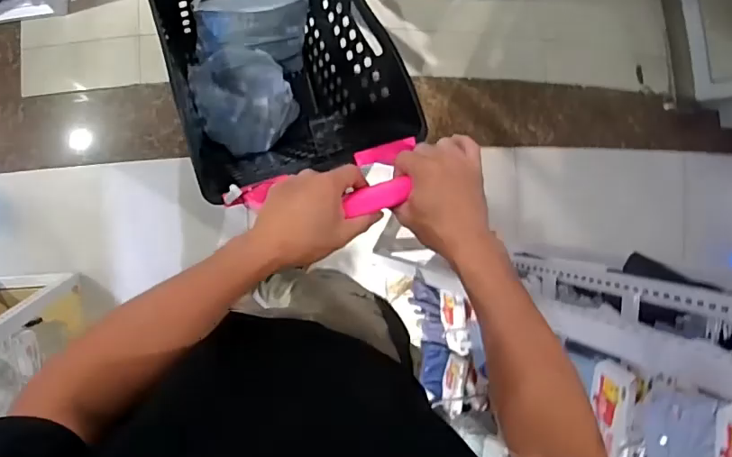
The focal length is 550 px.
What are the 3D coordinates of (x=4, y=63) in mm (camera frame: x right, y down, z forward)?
(-1039, -513, 1323)

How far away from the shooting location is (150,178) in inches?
55.43

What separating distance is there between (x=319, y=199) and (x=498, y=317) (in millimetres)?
191

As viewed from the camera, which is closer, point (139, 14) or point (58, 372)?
point (58, 372)

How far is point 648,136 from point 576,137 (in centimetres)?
42.8

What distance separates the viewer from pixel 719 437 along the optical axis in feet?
1.311

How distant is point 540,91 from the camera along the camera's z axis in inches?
70.01

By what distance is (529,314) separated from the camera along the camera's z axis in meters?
0.472

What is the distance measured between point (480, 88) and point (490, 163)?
0.822 feet

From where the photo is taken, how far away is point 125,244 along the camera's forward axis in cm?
143.9

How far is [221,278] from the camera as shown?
0.438 metres

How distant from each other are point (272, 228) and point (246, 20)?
0.879 meters

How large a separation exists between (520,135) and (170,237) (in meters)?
1.162

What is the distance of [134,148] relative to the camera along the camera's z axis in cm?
146.5

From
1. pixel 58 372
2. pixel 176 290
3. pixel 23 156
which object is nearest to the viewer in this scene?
pixel 58 372

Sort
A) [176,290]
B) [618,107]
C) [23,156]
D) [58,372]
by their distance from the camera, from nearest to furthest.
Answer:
[58,372] → [176,290] → [23,156] → [618,107]

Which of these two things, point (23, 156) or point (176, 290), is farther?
point (23, 156)

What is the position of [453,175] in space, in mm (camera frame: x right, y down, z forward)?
(86, -51, 531)

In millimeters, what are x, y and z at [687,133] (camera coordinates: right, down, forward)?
(1450, -422, 2133)

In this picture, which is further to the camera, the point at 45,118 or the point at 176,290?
the point at 45,118

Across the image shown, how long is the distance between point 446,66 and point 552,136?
0.454 metres

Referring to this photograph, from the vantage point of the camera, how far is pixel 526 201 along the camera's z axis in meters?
1.811

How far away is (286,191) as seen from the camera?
504 millimetres
